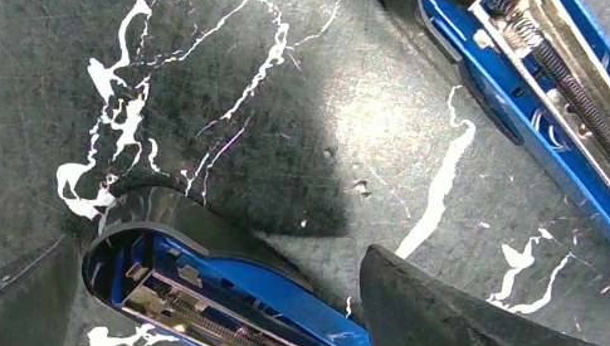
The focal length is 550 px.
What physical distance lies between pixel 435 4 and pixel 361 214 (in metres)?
0.065

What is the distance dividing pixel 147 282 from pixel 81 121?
1.68 inches

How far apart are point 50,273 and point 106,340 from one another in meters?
0.052

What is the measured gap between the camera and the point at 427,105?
0.148 m

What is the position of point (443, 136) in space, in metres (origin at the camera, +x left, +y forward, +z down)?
(-0.036, 0.153, -0.010)

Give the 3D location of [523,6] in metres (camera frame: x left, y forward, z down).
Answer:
(-0.040, 0.108, -0.031)

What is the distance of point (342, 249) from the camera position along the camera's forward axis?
16.5cm

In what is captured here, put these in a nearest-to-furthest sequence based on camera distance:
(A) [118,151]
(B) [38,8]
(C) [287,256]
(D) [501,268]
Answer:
1. (B) [38,8]
2. (A) [118,151]
3. (C) [287,256]
4. (D) [501,268]

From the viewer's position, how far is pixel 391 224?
164mm

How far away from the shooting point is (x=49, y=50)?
11.8 cm

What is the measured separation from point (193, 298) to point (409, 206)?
6.9 centimetres

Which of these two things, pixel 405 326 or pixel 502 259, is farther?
pixel 502 259

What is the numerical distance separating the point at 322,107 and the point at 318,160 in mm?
15

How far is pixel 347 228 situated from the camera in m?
0.161

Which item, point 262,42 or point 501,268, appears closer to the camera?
point 262,42

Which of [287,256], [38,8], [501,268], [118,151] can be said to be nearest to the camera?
[38,8]

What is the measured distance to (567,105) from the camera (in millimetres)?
126

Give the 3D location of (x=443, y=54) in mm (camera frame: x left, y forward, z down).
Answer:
(-31, 129, -27)

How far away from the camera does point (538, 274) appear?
187 mm

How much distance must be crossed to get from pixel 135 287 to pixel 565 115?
10.4 centimetres

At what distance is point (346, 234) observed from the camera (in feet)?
0.533

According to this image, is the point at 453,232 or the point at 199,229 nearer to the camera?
the point at 199,229

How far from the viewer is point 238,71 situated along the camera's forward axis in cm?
13.2
